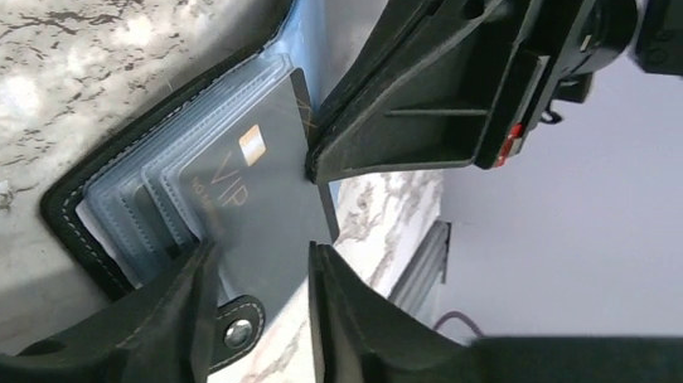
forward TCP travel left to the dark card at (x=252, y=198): 19 millimeters
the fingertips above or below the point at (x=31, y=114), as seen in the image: below
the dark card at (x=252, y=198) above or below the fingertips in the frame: above
